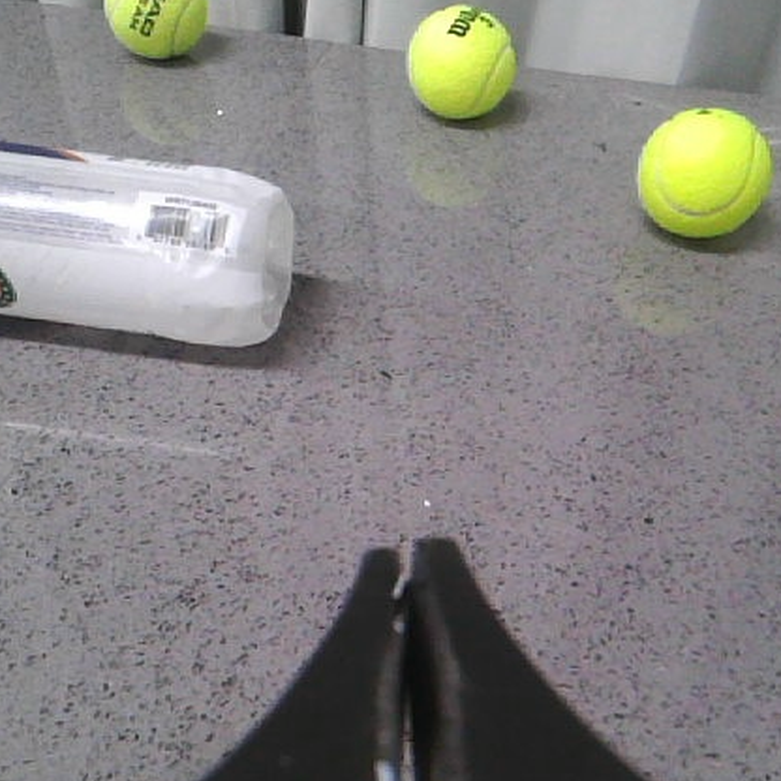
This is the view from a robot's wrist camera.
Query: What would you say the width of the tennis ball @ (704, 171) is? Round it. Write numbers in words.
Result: Seven centimetres
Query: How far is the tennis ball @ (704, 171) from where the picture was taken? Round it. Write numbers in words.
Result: Forty-seven centimetres
